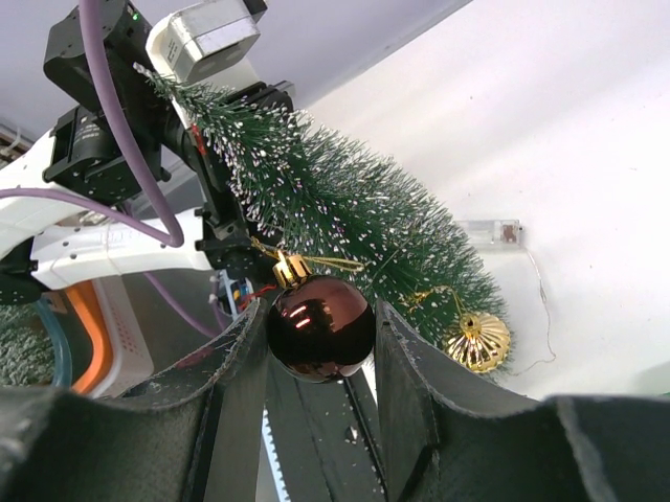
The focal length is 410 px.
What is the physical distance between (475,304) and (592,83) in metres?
0.43

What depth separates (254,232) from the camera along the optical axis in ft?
0.99

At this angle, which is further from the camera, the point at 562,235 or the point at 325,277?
the point at 562,235

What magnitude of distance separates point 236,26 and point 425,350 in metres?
0.19

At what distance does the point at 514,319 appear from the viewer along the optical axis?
45.5 centimetres

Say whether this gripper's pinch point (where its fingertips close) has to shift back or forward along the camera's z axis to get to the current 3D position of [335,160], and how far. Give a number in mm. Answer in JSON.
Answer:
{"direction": "forward", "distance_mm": 38}

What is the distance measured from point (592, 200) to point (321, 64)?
1.609ft

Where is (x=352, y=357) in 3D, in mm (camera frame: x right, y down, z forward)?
(5, 32, 128)

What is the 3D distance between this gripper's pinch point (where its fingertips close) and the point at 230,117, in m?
0.09

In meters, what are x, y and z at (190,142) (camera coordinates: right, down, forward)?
(-0.098, -0.075, 0.276)

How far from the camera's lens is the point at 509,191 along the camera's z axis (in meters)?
0.51

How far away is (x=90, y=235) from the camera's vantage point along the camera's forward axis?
0.47m

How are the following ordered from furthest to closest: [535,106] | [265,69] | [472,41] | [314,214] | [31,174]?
[265,69]
[472,41]
[535,106]
[31,174]
[314,214]

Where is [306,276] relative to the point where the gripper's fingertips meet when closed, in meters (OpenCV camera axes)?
(-0.006, -0.013, -0.009)

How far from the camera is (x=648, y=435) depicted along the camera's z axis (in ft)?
0.10

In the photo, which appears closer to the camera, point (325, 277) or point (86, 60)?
point (325, 277)

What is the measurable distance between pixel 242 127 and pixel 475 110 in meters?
0.47

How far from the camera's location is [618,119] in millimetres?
480

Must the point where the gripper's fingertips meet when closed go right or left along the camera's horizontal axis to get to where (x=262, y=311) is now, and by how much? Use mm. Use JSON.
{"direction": "left", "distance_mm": 19}

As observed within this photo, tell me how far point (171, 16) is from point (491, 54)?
0.52 metres

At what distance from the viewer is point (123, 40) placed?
24.5 cm

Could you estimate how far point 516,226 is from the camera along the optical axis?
47.8 centimetres

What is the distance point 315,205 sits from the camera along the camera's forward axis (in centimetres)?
18.5

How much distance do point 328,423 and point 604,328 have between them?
32.5 cm

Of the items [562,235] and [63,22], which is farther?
[562,235]

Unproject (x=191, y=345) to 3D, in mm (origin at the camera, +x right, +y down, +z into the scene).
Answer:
(-221, 140, 627)

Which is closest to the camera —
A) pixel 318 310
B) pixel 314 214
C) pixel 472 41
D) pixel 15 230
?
pixel 318 310
